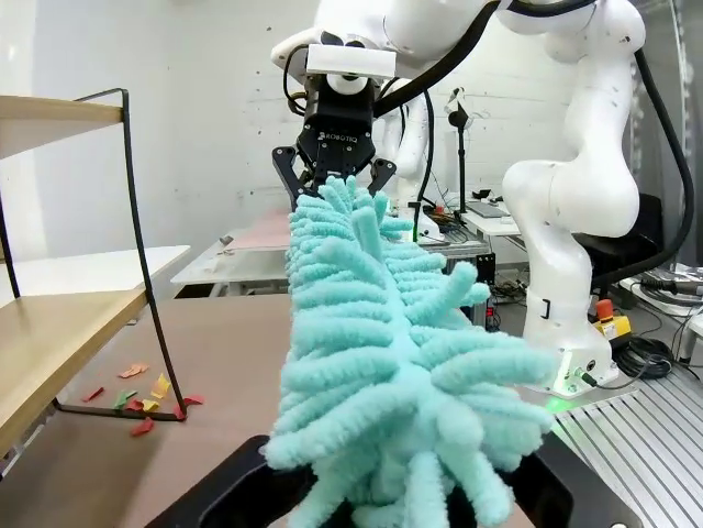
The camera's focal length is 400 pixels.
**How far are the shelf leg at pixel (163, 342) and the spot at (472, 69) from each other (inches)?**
128.1 in

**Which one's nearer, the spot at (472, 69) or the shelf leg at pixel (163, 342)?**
The shelf leg at pixel (163, 342)

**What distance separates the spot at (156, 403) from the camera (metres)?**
0.429 m

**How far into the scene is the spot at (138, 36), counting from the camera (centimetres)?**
209.0 cm

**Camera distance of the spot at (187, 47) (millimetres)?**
2621 mm

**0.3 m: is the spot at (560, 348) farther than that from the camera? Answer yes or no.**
Yes

